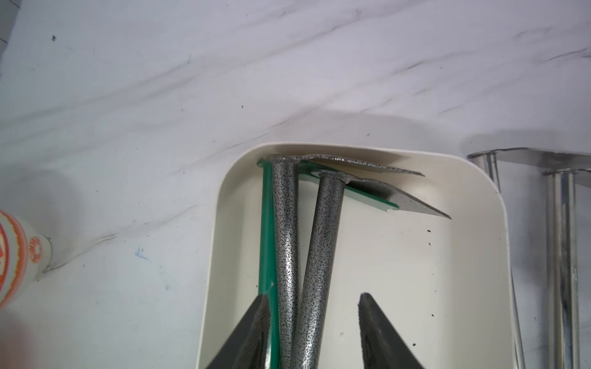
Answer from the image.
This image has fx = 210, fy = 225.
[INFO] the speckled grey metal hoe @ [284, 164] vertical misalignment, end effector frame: up by 2.4 cm
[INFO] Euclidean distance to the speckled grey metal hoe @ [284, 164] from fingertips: 10.4 cm
